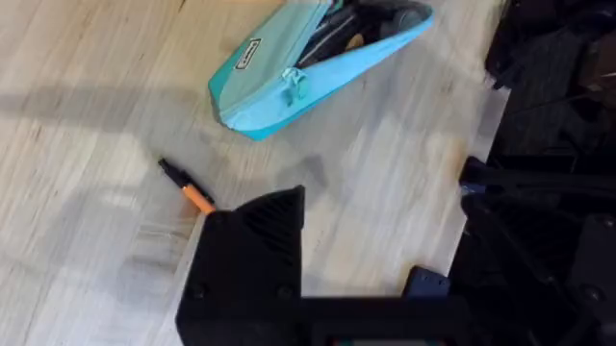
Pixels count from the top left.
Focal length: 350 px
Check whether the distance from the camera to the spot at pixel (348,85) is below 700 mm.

yes

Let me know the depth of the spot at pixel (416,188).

about 466 mm

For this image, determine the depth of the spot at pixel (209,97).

about 345 mm

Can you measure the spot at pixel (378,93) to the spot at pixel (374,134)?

about 50 mm

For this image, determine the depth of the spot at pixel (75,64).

about 296 mm

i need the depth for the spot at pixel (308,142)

about 394 mm

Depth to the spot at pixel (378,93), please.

about 433 mm

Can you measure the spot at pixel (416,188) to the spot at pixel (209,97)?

about 286 mm

